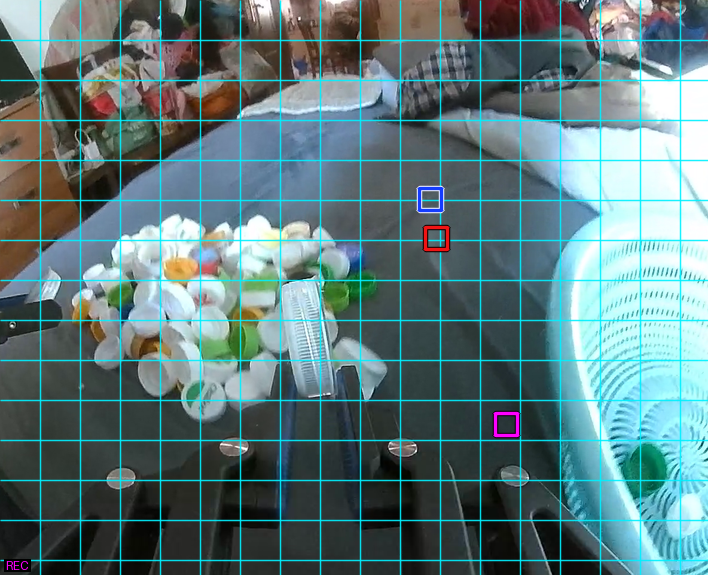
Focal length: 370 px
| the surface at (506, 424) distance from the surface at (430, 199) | 32.6 cm. |
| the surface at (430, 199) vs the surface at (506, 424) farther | The surface at (430, 199). |
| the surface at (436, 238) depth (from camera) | 40.1 cm. |
